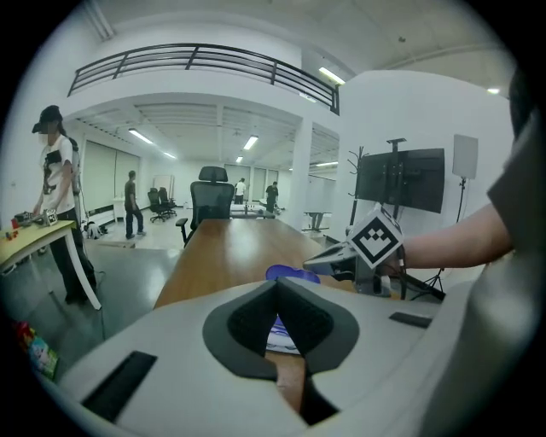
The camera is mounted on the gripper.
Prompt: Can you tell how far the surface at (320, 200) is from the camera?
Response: 10ft

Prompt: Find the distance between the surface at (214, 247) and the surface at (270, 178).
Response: 18ft

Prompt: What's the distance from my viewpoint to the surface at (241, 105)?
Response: 6ft

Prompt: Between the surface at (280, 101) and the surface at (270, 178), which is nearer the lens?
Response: the surface at (280, 101)

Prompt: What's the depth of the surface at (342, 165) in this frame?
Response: 8ft

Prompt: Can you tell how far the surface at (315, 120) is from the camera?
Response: 7ft

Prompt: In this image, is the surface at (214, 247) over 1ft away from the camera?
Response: yes

